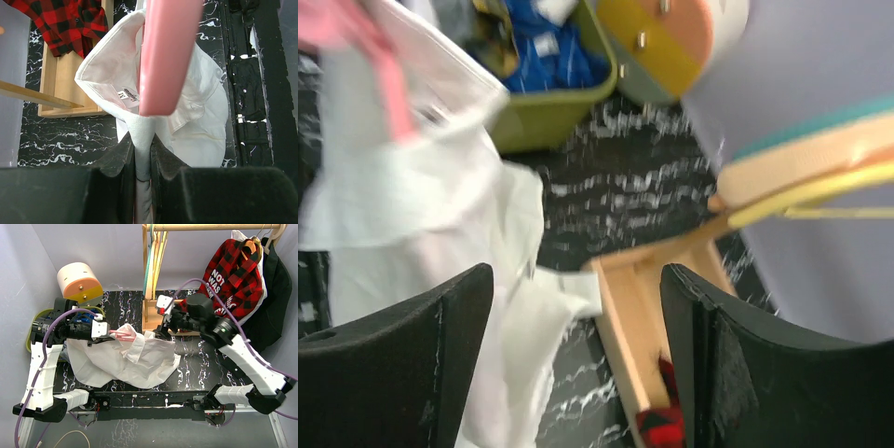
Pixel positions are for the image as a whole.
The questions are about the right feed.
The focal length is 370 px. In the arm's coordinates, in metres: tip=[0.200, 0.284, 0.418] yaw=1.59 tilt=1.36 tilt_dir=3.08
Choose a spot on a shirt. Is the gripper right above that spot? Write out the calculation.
Shirt: at (418, 187)
Where the gripper would land: (475, 366)
Offset right in the picture ~ -0.068 m
Offset up in the picture ~ 0.041 m
Picture right, in the arm's axes = (cos(yaw), sin(yaw)) = (cos(1.59), sin(1.59)) = (-0.019, 1.000)
Picture up, in the arm's axes = (-sin(yaw), cos(yaw)) = (-1.000, -0.019)
Move = offset right * picture right + offset up * picture up = -0.068 * (-0.019, 1.000) + 0.041 * (-1.000, -0.019) = (-0.040, -0.069) m
Target = tip + move = (0.200, 0.284) + (-0.040, -0.069) = (0.160, 0.215) m
Distance to move = sqrt((-0.040)**2 + (-0.069)**2) = 0.080 m
Lined up (within 0.02 m)? 0.080 >= 0.02, so no
